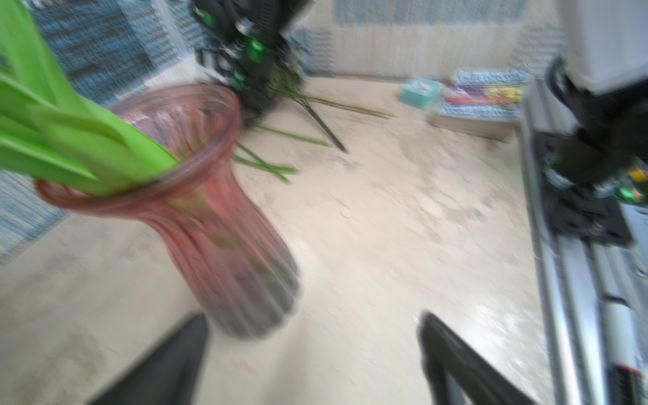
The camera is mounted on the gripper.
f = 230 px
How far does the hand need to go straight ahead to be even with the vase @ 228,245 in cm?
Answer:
6.6 centimeters
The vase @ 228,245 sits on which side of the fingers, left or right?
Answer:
left
